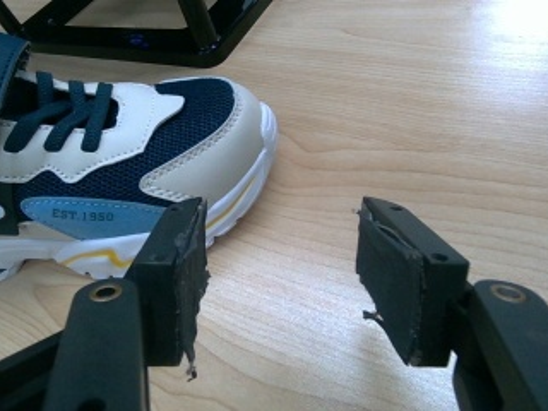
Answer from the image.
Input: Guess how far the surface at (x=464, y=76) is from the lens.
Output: Roughly 20.8 cm.
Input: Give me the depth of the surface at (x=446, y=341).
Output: Roughly 7.7 cm.
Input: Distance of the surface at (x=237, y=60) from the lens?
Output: Roughly 26.4 cm.
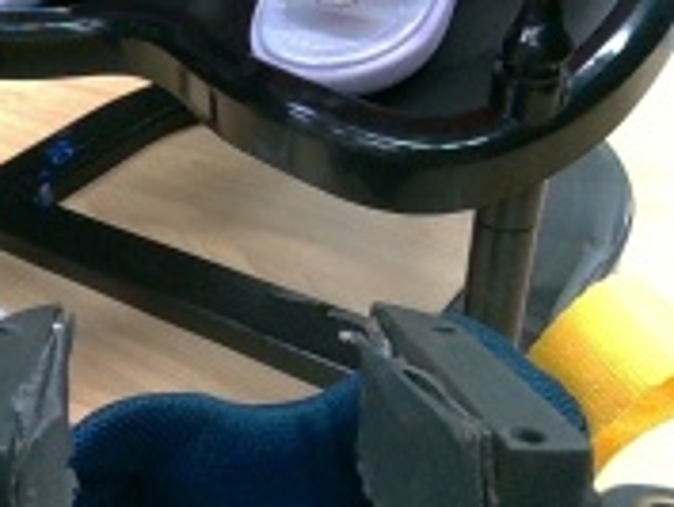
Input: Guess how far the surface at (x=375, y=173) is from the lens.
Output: Roughly 21.6 cm.
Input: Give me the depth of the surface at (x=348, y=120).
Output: Roughly 21.7 cm.
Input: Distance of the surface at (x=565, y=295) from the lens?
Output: Roughly 31.0 cm.
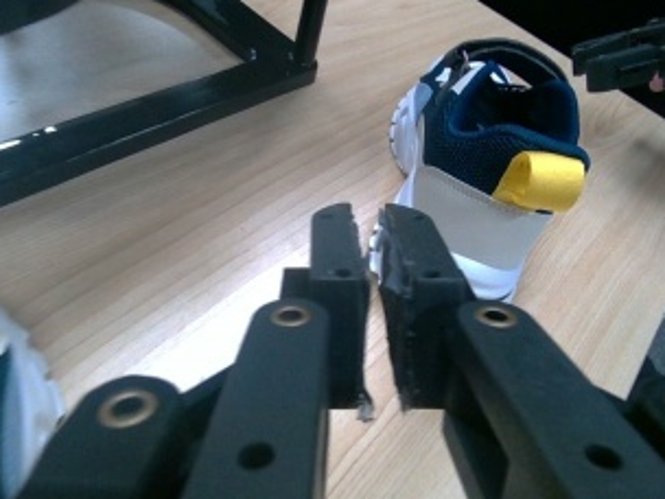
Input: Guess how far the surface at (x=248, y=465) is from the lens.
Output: Roughly 5.1 cm.
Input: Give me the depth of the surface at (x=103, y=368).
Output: Roughly 19.6 cm.
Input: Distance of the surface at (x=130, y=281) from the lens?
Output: Roughly 22.2 cm.
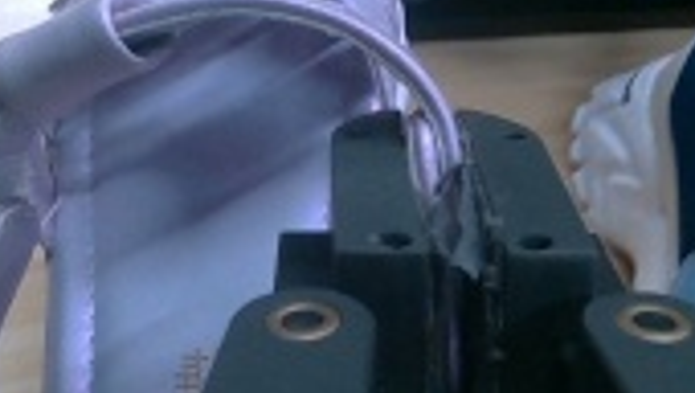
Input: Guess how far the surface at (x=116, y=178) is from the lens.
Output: Roughly 12.0 cm.
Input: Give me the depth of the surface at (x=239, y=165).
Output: Roughly 12.7 cm.
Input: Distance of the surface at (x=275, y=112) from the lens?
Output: Roughly 12.9 cm.
